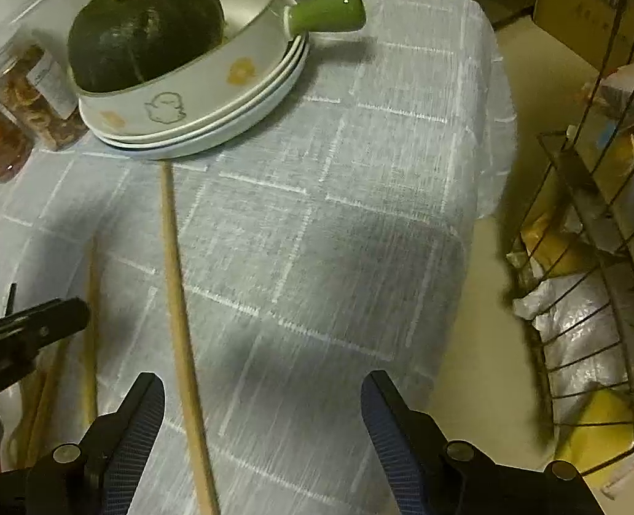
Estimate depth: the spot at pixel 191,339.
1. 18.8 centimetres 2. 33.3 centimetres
1. 18.8 centimetres
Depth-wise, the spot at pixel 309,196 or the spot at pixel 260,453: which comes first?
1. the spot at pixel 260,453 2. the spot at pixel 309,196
1. the spot at pixel 260,453
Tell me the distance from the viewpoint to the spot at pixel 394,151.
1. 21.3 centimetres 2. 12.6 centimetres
1. 21.3 centimetres
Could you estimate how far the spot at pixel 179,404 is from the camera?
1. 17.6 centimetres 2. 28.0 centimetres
1. 17.6 centimetres
